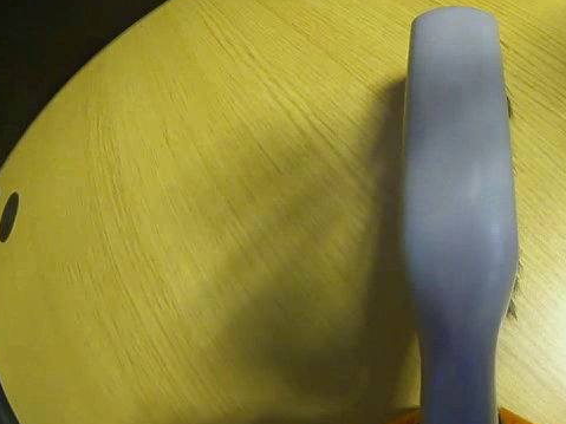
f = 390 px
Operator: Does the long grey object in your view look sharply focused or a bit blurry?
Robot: A bit blurry
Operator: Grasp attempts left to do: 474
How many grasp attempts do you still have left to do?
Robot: 474 grasp attempts
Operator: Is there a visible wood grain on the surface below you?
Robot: Yes, there is.
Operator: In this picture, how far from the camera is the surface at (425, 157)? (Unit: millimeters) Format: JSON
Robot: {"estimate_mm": 109}
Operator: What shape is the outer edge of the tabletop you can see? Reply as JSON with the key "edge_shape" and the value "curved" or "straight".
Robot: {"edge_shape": "curved"}
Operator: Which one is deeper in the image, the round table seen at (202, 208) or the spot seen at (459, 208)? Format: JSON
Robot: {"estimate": "round table"}
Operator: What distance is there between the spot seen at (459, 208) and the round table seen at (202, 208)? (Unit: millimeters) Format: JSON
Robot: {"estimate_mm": 148}
